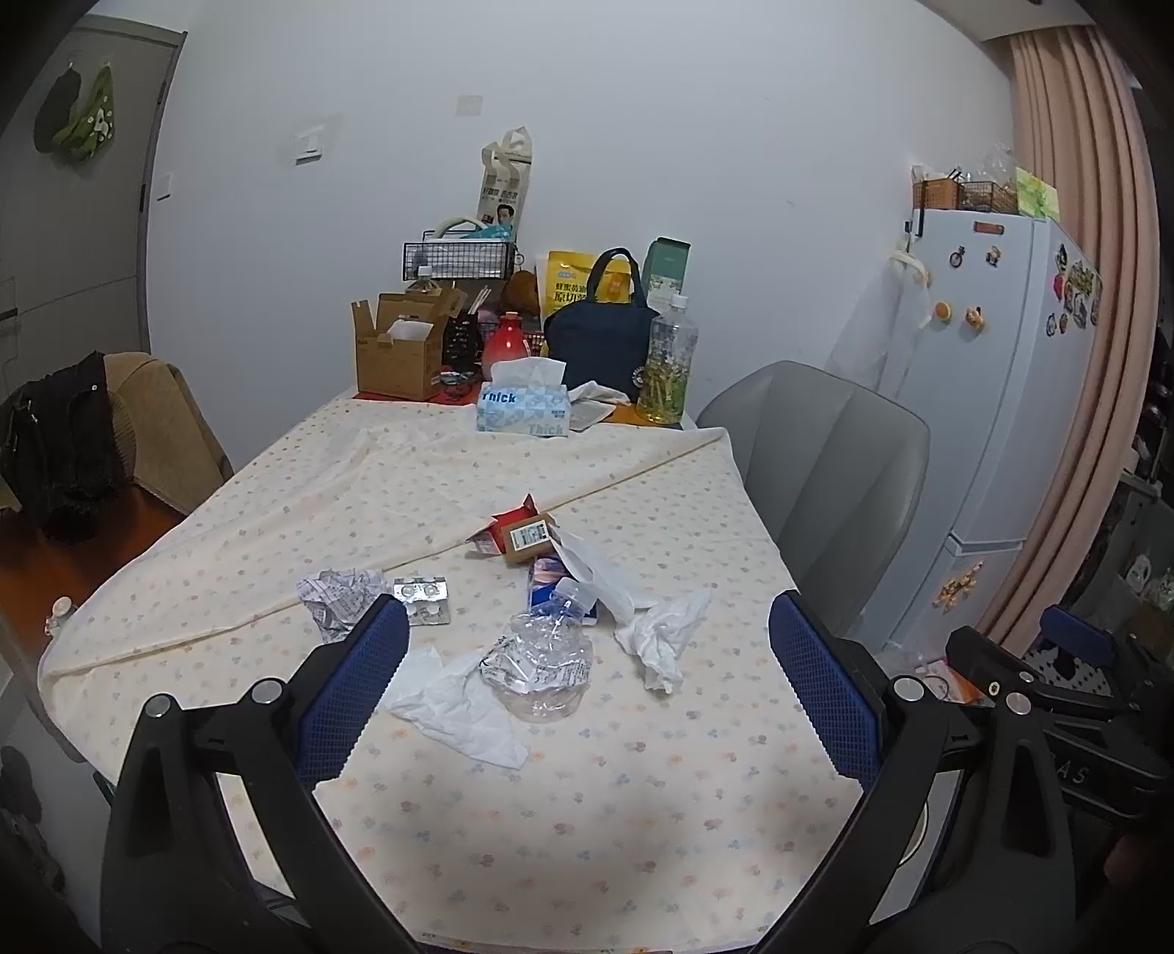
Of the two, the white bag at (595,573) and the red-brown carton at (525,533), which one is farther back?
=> red-brown carton
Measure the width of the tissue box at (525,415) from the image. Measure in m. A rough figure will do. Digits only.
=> 0.13
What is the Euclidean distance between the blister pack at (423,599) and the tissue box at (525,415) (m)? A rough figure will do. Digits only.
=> 0.38
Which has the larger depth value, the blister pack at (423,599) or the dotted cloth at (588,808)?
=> blister pack
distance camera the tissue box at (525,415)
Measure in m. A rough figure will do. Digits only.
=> 0.65
